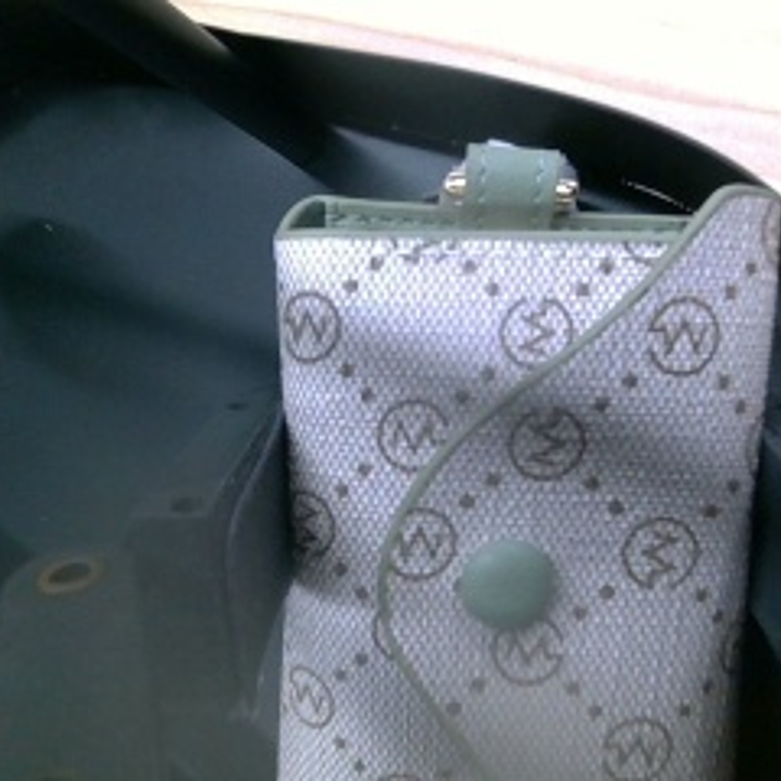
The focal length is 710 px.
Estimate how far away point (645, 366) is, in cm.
7.2
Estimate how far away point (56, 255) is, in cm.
19.5
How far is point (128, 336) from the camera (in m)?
0.179
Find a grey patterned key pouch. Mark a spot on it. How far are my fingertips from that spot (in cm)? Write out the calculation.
Where the fingertips would meet: pixel (494, 431), depth ≈ 11.2 cm
Grey patterned key pouch: pixel (528, 340), depth ≈ 7.3 cm
Ahead = object depth - fingertip depth = 7.3 - 11.2 = -3.9 cm
Right of the fingertips ≈ 0.1 cm
Down from the fingertips ≈ -1.2 cm
Total distance = sqrt(ahead^2 + right^2 + down^2) = sqrt((-3.9)^2 + 0.1^2 + (-1.2)^2) = 4.1 cm
